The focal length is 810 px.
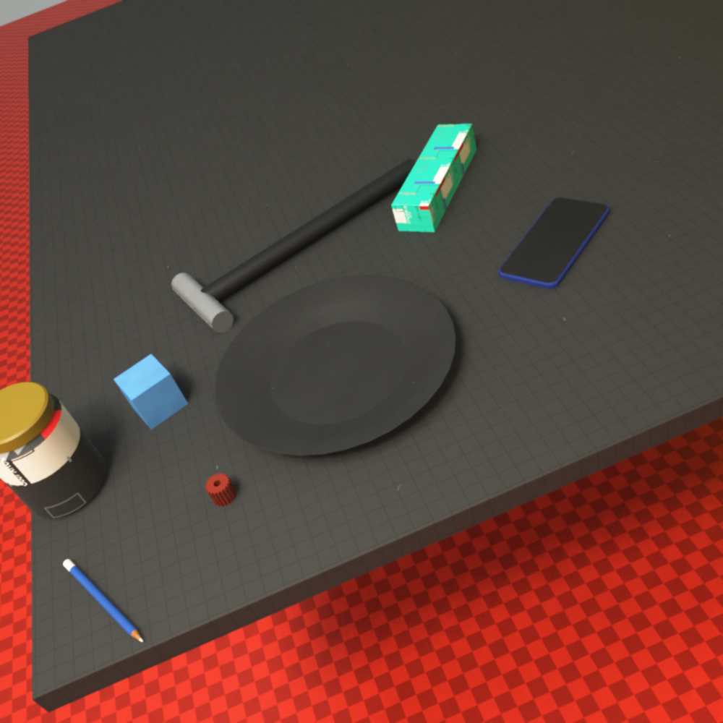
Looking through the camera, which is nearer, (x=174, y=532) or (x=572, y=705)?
(x=174, y=532)

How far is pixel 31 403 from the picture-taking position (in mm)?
730

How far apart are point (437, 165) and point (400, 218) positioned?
8.4 cm

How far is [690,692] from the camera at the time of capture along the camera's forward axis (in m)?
1.192

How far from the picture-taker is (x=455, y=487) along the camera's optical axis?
2.260ft

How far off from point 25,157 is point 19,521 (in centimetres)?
187.5

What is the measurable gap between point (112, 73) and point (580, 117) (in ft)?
3.166

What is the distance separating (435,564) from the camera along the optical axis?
1448 millimetres

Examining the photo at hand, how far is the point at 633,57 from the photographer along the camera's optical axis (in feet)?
3.661

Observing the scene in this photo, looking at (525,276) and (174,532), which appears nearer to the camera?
(174,532)

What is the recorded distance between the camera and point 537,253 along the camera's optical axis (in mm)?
864

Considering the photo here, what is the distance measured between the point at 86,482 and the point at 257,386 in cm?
18.8

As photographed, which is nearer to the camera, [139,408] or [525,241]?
[139,408]

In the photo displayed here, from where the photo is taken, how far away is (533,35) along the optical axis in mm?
1237

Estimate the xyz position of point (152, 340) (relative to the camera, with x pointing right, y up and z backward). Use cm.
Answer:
(-24.2, 2.4, -94.2)

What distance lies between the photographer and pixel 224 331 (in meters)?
0.919

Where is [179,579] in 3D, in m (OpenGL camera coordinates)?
(-0.155, -0.186, -0.695)
